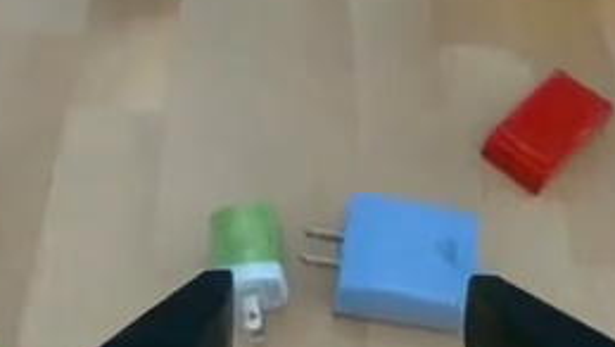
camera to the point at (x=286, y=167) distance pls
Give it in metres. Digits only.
0.360

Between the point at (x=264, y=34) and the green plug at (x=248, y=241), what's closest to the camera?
green plug at (x=248, y=241)

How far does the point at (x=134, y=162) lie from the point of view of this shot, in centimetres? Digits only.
35.3

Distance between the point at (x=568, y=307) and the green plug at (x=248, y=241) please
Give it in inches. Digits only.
5.6

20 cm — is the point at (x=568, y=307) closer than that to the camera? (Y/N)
N

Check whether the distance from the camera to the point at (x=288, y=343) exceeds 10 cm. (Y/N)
Y

